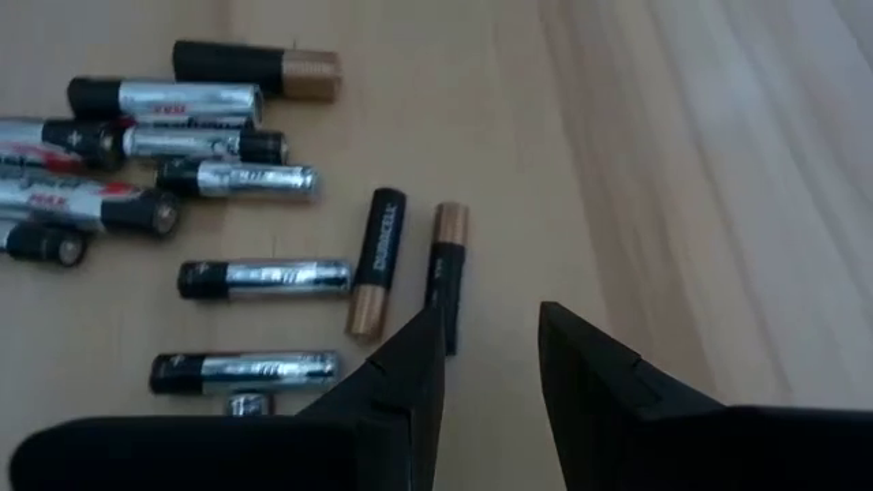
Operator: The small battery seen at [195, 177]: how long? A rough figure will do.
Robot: 0.04 m
